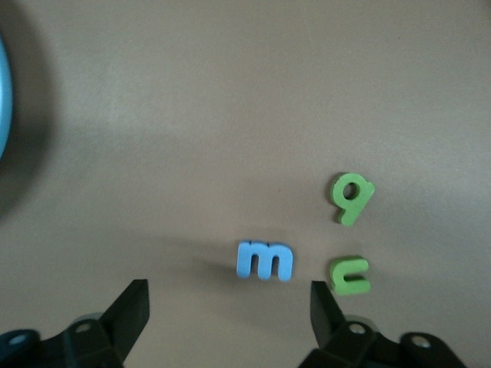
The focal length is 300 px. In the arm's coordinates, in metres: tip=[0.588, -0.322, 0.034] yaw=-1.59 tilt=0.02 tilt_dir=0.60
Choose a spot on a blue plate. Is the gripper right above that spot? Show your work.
Blue plate: at (4, 119)
Spot straight below the gripper: (233, 274)
Gap right in the picture ≈ -0.130 m
Gap up in the picture ≈ 0.104 m
Picture right, in the arm's axes = (cos(yaw), sin(yaw)) = (cos(-1.59), sin(-1.59)) = (-0.019, -1.000)
Picture up, in the arm's axes = (-sin(yaw), cos(yaw)) = (1.000, -0.019)
Move = gap right × picture right + gap up × picture up = -0.130 × (-0.019, -1.000) + 0.104 × (1.000, -0.019) = (0.106, 0.128) m
New position = tip + move = (0.588, -0.322) + (0.106, 0.128) = (0.694, -0.194) m
Distance to move = √(0.106² + 0.128²) = 0.166 m
Lined up (within 0.02 m)? 0.166 ≥ 0.02, so no
